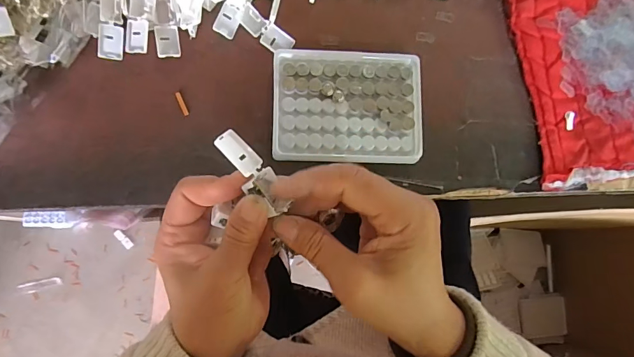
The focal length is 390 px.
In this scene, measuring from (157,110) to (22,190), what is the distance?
0.129 meters

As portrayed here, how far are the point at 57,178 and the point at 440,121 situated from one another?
0.341 m

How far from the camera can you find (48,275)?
3.129 ft

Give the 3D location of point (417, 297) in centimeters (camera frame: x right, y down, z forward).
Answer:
(5.5, 6.6, 22.1)

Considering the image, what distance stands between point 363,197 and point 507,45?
283 millimetres

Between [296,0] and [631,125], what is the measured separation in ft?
1.112

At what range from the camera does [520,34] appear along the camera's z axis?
398 mm

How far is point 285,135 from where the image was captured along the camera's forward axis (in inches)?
13.42

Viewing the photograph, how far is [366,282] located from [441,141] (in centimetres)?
20.6

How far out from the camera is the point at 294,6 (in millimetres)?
370

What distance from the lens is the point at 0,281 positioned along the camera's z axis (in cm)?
93.7

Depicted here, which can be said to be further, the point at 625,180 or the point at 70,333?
the point at 70,333

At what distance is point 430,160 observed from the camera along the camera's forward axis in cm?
36.5

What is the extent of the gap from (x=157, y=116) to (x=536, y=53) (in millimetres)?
359

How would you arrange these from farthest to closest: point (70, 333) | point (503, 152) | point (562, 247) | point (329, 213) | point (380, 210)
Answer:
point (562, 247)
point (70, 333)
point (503, 152)
point (329, 213)
point (380, 210)

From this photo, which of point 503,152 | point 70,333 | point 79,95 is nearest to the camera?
point 79,95

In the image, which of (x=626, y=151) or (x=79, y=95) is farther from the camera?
(x=626, y=151)

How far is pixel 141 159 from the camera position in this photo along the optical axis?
0.339 m

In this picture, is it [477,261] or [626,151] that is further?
[477,261]

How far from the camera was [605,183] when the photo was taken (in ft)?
1.275

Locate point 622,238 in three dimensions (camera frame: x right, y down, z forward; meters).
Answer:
(0.681, 0.137, 0.926)

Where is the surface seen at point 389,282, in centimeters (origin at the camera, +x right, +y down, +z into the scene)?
(3.8, 5.5, 20.8)

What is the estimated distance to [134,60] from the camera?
342mm
